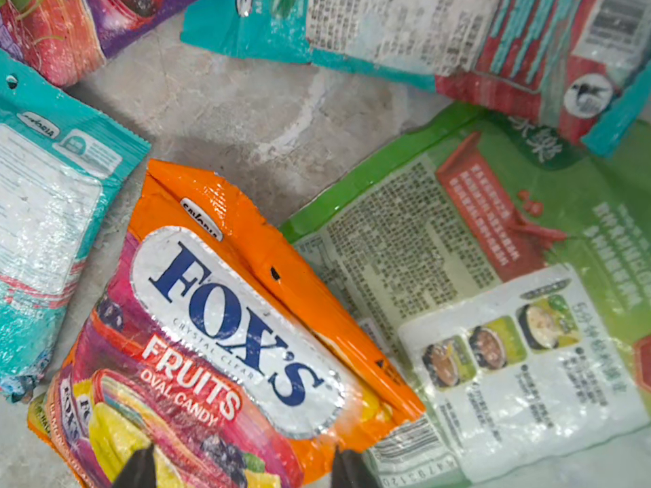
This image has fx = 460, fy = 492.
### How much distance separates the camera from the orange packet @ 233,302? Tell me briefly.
Around 16.9 cm.

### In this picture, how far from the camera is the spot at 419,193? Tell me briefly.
About 17.4 cm from the camera.

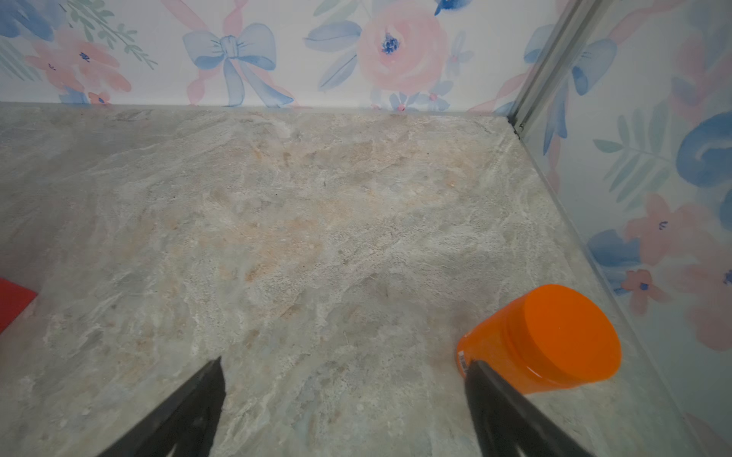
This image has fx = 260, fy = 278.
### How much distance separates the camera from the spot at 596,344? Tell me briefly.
Around 15.4 cm.

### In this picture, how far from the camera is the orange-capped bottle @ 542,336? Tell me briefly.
About 15.4 cm from the camera.

